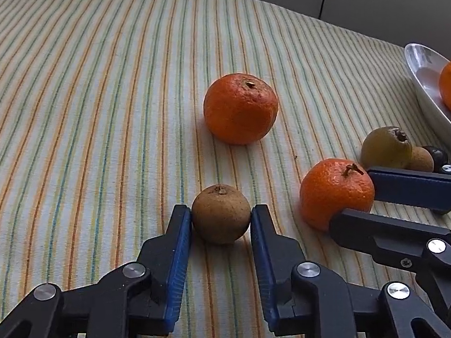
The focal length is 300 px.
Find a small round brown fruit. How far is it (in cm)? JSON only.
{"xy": [220, 207], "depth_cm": 11.2}
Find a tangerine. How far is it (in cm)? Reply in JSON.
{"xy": [241, 105], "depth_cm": 14.3}
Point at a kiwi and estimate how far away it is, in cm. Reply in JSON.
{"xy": [386, 146], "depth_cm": 15.8}
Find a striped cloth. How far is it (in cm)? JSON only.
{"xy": [74, 137], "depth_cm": 13.7}
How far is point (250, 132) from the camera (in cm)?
14.9
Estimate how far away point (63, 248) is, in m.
0.101
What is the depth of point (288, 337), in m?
0.099
